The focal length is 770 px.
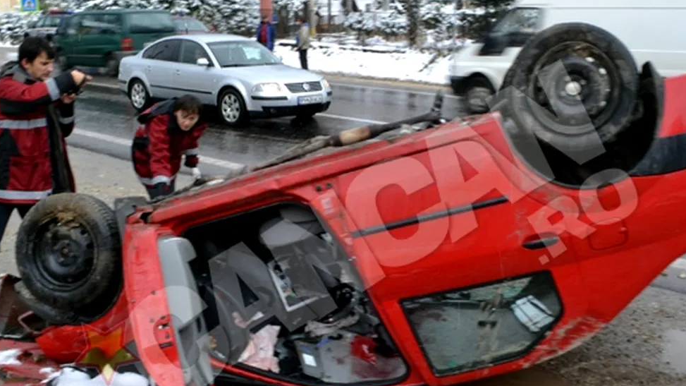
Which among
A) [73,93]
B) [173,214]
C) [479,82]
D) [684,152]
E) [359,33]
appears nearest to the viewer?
[684,152]

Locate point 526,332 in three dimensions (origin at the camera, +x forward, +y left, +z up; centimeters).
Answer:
(326, -78, -59)

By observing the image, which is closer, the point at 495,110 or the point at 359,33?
the point at 495,110

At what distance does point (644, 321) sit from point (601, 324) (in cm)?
138

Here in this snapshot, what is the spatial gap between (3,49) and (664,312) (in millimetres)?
32732

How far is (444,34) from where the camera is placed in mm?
22039

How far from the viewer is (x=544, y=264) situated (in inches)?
120

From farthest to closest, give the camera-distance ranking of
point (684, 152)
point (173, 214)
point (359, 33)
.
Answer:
point (359, 33) > point (173, 214) > point (684, 152)

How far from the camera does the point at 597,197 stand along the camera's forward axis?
294 cm

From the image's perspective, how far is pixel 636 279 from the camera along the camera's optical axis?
3.05 meters

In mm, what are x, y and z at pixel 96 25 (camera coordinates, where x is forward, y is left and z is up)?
(19764, 6248, 4247)

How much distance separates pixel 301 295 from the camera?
148 inches

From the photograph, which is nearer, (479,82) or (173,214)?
(173,214)

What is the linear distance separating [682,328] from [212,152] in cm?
671

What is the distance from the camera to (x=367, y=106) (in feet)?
46.1

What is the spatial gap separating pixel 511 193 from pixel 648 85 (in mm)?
718

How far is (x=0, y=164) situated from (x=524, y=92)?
2845mm

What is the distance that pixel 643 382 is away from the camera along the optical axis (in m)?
3.66

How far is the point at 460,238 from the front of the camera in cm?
303

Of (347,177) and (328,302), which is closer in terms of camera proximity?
(347,177)

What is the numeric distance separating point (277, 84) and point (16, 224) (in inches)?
241

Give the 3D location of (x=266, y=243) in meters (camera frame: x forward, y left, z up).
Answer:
(3.43, 0.34, -0.22)

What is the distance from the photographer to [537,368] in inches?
149
